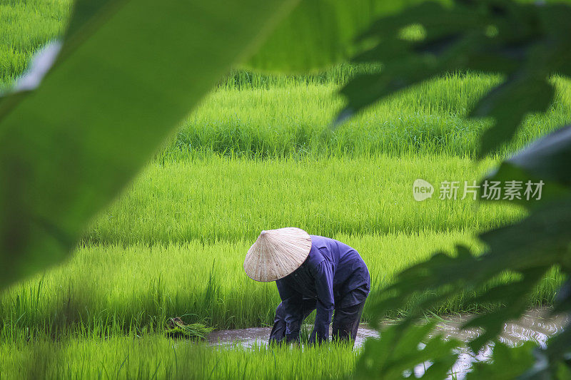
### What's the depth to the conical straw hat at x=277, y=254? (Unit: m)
4.86 metres

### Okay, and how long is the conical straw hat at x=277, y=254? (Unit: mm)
463 millimetres

